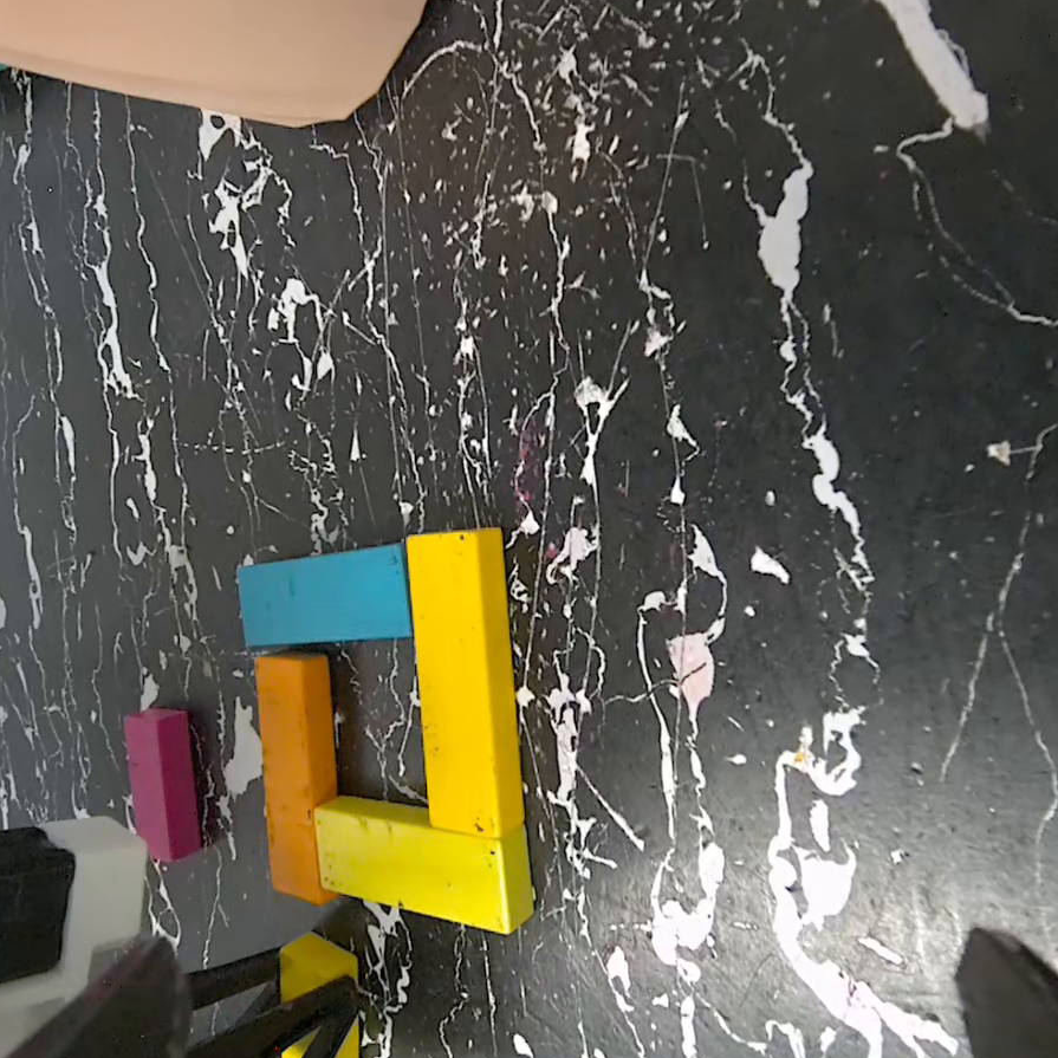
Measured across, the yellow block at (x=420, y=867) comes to 30 mm.
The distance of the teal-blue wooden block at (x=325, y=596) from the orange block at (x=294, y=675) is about 35 mm.
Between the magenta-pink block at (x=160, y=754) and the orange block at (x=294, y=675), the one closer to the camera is the orange block.
